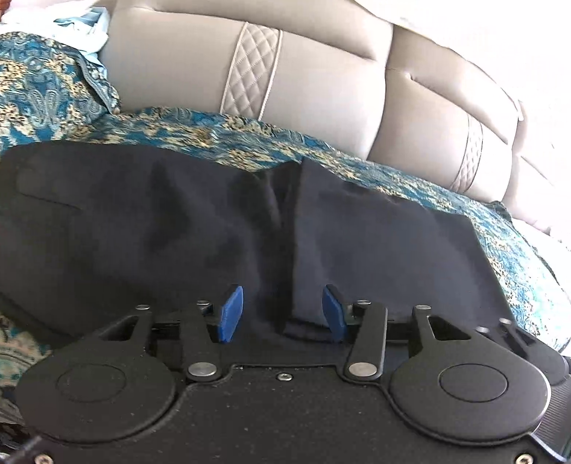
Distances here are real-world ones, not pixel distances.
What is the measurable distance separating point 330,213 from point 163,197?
16.5 centimetres

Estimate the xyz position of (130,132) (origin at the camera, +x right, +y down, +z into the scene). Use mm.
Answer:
(-242, -152, 355)

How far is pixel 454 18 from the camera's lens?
523 mm

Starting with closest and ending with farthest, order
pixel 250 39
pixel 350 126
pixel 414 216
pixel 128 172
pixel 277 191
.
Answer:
pixel 128 172 < pixel 277 191 < pixel 414 216 < pixel 250 39 < pixel 350 126

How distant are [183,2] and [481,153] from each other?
0.923m

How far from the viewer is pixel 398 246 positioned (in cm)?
28.7

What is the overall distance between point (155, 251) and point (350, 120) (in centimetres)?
53.0

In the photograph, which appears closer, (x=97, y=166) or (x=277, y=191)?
(x=97, y=166)

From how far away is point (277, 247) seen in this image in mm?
237

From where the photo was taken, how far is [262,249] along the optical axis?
230 mm

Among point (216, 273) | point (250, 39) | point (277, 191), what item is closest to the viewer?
point (216, 273)

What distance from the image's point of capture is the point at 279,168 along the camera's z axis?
31.5 centimetres

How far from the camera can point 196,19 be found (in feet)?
1.398

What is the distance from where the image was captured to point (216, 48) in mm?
447

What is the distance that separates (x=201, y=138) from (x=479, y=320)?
46.7 centimetres

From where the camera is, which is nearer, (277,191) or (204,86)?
(277,191)

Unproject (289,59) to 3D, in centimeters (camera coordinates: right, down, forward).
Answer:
(0.8, -35.8, 48.6)

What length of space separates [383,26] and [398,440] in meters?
0.779

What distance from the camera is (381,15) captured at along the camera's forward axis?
50.1cm

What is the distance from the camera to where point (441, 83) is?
599mm

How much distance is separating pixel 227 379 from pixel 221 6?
65.5cm

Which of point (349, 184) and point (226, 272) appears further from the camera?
point (349, 184)

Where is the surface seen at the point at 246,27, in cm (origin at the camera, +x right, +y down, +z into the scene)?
(-8.3, -43.0, 45.4)
